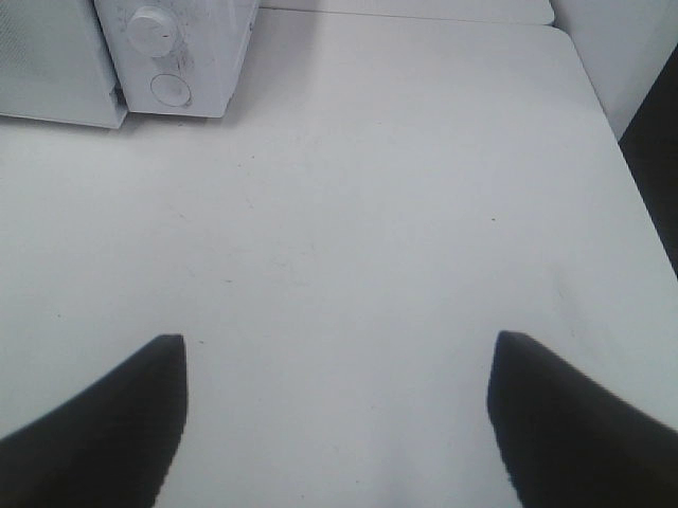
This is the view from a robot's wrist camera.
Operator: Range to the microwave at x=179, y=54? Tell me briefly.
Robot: It's 46.5 cm away.
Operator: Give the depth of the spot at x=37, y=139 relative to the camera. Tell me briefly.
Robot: Around 51.7 cm.
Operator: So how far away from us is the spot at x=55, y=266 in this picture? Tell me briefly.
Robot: Around 42.3 cm.
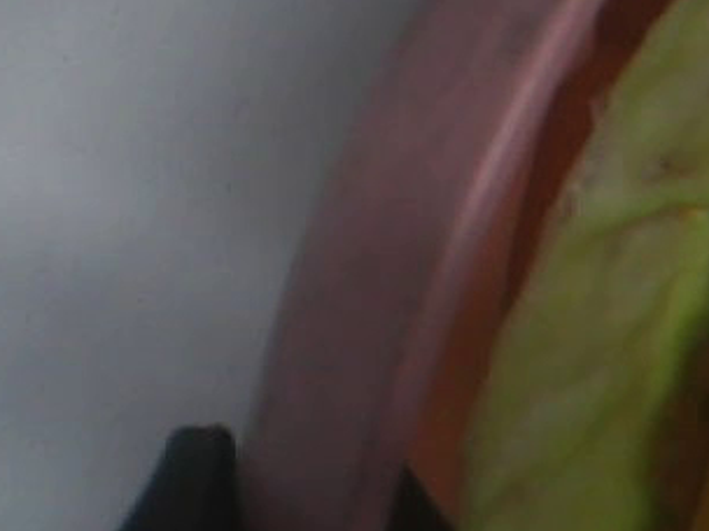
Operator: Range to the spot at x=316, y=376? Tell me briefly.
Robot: It's 9.4 cm away.
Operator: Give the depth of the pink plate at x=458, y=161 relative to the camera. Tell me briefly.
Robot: Around 8.6 cm.
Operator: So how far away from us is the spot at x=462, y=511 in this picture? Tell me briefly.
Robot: Around 12.3 cm.
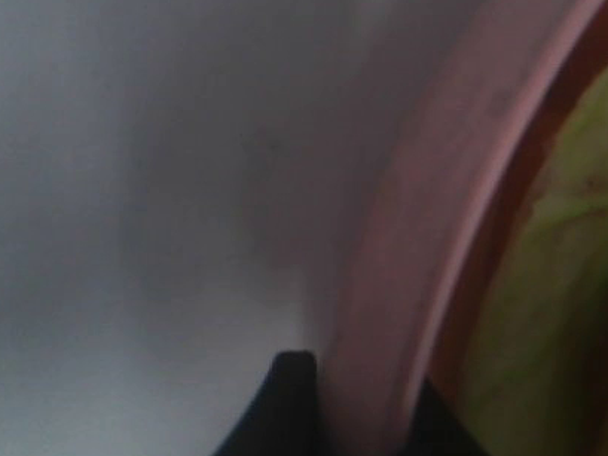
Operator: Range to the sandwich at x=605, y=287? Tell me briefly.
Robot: It's 11.3 cm away.
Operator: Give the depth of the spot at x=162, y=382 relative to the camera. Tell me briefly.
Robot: Around 15.3 cm.
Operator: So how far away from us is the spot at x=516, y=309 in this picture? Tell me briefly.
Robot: Around 11.3 cm.
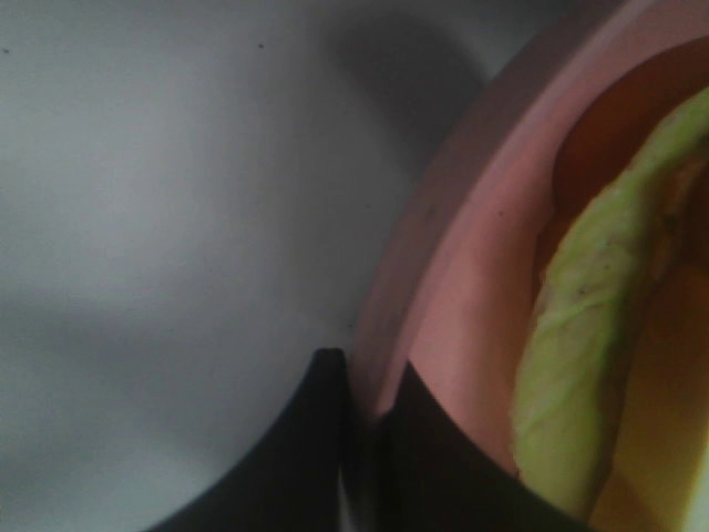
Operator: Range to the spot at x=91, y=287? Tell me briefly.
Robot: It's 17.1 cm away.
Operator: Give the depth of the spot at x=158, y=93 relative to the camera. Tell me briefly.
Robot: Around 16.3 cm.
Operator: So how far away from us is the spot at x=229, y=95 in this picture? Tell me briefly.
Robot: Around 17.7 cm.
